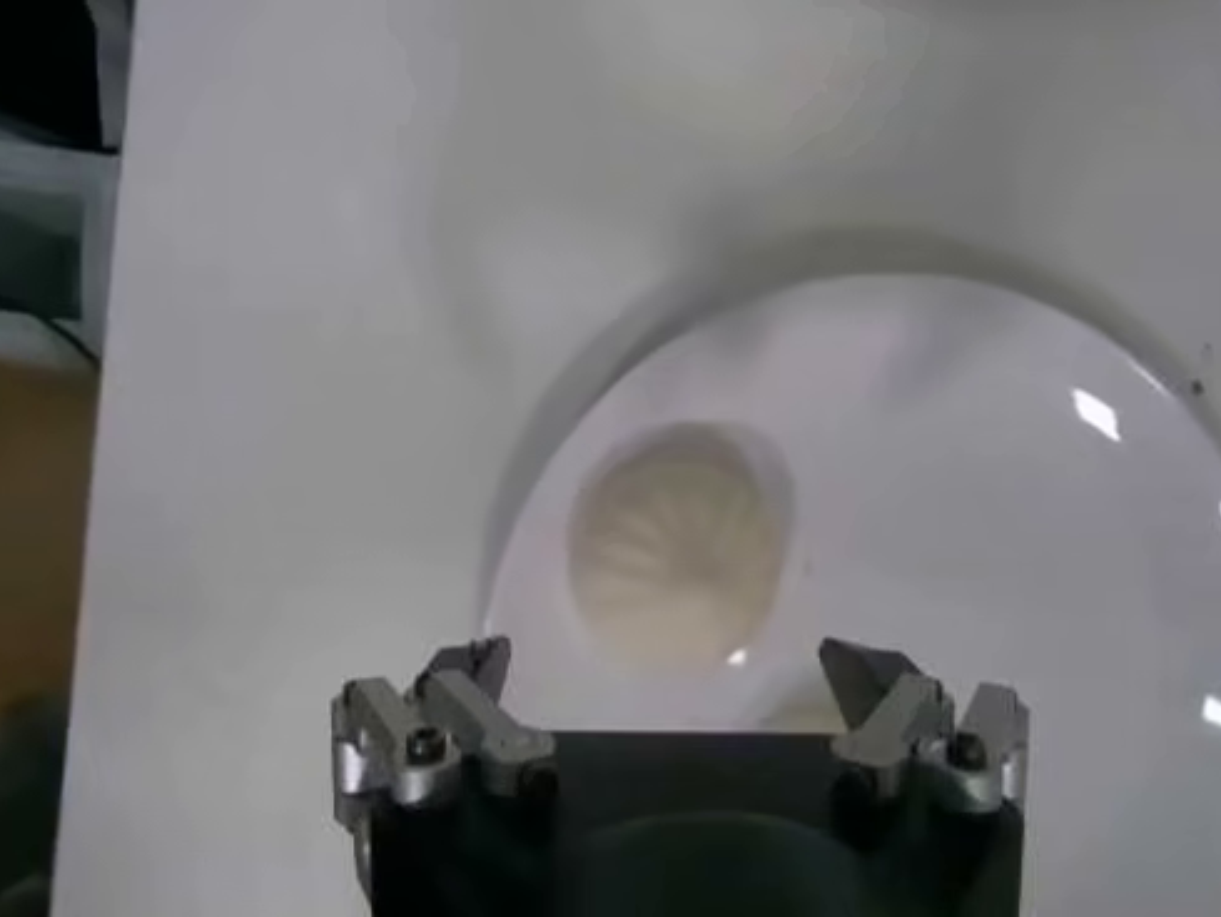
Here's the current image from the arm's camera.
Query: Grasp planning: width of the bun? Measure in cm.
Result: 8.7
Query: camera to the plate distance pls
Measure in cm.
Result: 33.3
